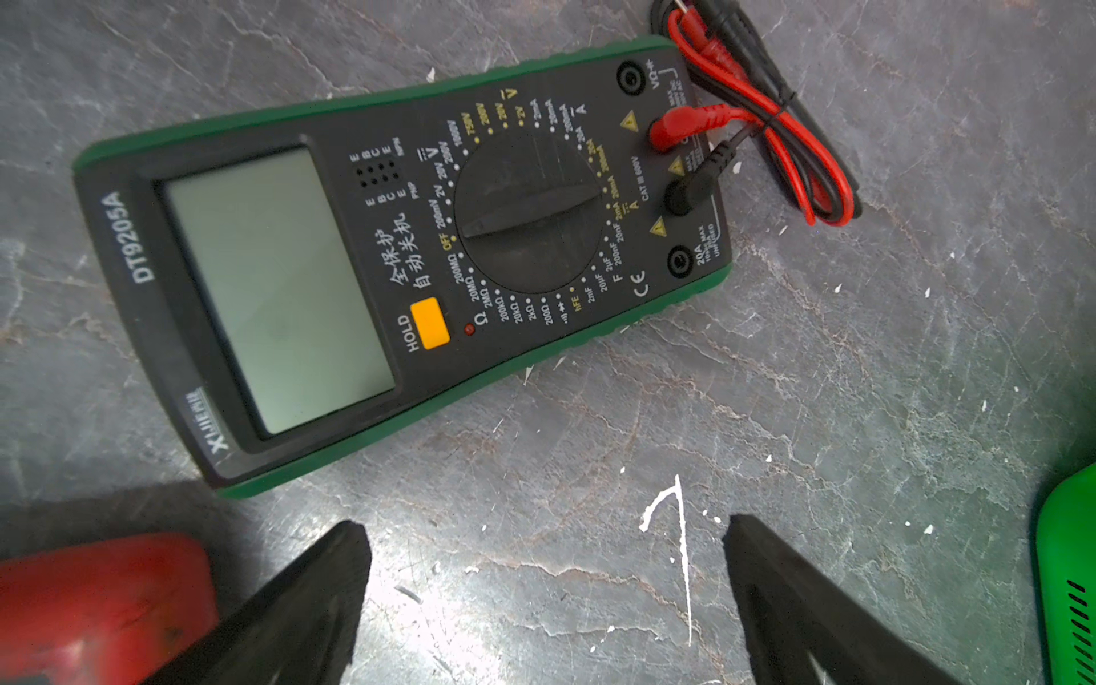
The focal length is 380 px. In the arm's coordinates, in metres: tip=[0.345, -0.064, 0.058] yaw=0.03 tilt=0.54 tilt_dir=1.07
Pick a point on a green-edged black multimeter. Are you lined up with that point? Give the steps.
Green-edged black multimeter: pixel (385, 268)
Spot straight below the gripper: (510, 473)
Gap right in the picture ≈ -0.039 m
Gap up in the picture ≈ 0.065 m
Picture right, in the arm's axes = (cos(yaw), sin(yaw)) = (cos(0.03), sin(0.03)) = (1.000, 0.030)
Picture up, in the arm's axes = (-sin(yaw), cos(yaw)) = (-0.030, 1.000)
Move = gap right × picture right + gap up × picture up = -0.039 × (1.000, 0.030) + 0.065 × (-0.030, 1.000) = (-0.041, 0.064) m
Goal = tip + move = (0.345, -0.064) + (-0.041, 0.064) = (0.304, 0.000) m
Length of the move = √((-0.041)² + 0.064²) = 0.076 m
Lined up (within 0.02 m)? 0.076 ≥ 0.02, so no
